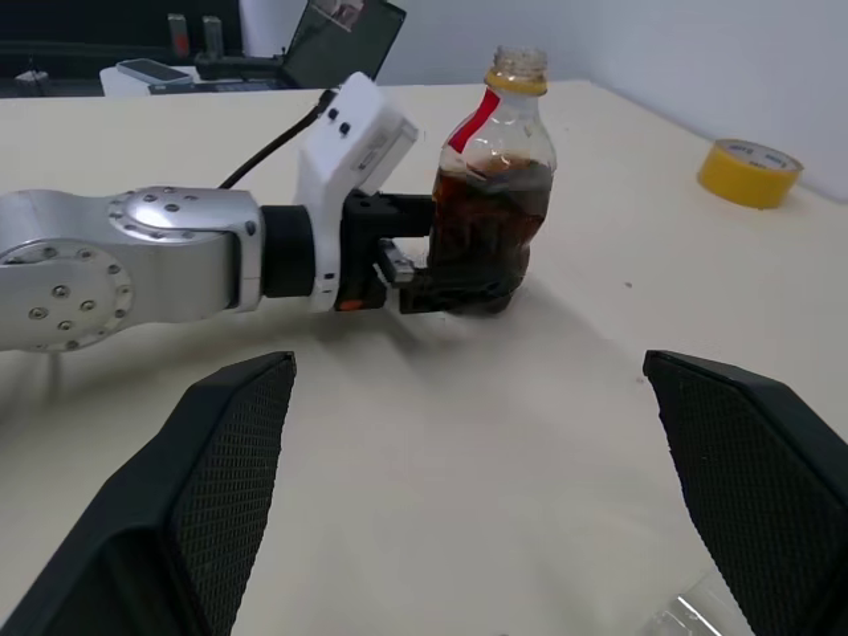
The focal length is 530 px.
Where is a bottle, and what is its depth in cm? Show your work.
Location: (498, 158)
Endpoints: (439, 168), (551, 191)
Span in pixels = √((551 - 439)² + (191 - 168)²) = 114 px
Physical span ≈ 6.3 cm
Depth = focal length × physical span / span in pixels = 530 × 6.3 / 114 = 29.3 cm
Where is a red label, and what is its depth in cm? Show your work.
Location: (464, 135)
Endpoints: (455, 148), (495, 94)
Span in pixels = √((495 - 455)² + (148 - 94)²) = 67 px
Physical span ≈ 3.4 cm
Depth = focal length × physical span / span in pixels = 530 × 3.4 / 67 = 26.9 cm
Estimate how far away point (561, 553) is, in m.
0.22
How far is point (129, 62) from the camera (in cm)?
96.3
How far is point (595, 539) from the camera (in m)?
0.23
